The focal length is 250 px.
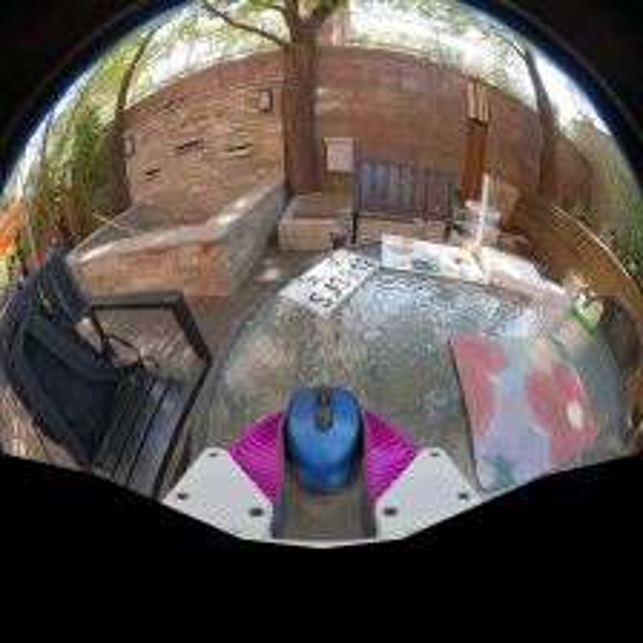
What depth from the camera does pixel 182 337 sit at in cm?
131.2

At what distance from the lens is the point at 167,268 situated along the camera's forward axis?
1.457 meters

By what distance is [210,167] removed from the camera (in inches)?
99.68

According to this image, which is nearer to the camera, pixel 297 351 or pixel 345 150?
pixel 297 351

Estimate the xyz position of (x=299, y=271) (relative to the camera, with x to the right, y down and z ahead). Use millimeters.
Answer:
(-36, -81, 404)

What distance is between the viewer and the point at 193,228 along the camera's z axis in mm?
1421

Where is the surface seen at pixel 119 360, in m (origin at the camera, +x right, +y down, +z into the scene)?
(-0.693, 0.135, 0.635)

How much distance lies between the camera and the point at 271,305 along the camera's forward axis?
13.47 inches

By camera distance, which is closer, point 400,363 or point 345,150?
point 400,363

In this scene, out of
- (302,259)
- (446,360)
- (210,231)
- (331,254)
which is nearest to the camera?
(446,360)

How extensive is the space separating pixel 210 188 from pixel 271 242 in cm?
147.6

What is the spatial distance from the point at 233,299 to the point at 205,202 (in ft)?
7.118

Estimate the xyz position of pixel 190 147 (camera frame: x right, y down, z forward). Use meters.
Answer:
(-1.702, -2.245, 2.315)

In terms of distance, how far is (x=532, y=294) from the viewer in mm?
361

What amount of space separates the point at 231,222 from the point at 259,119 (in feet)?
6.116

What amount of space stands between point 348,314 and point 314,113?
315.7cm

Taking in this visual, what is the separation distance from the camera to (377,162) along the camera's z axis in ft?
3.046

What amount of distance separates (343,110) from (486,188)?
113.47 inches

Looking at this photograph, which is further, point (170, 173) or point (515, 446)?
point (170, 173)

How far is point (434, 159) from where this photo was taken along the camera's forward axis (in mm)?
2494

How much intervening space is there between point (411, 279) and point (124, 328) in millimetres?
1832

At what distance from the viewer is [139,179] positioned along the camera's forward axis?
2.539 metres

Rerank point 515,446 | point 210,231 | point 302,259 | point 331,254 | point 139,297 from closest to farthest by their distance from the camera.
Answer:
point 515,446 < point 331,254 < point 139,297 < point 210,231 < point 302,259
